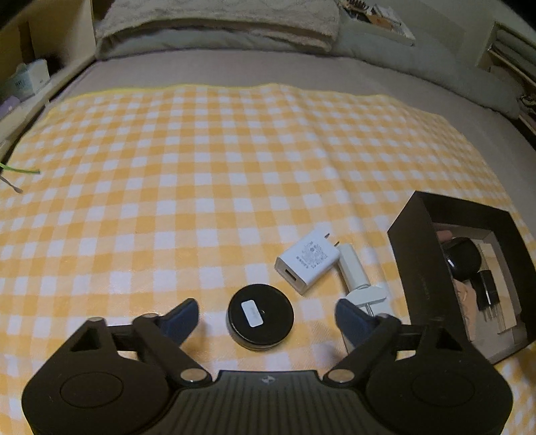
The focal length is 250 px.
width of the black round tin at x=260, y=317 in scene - 48 millimeters
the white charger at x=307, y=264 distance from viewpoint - 197 millimeters
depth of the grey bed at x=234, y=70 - 457 millimeters
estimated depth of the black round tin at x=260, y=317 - 169 millimeters
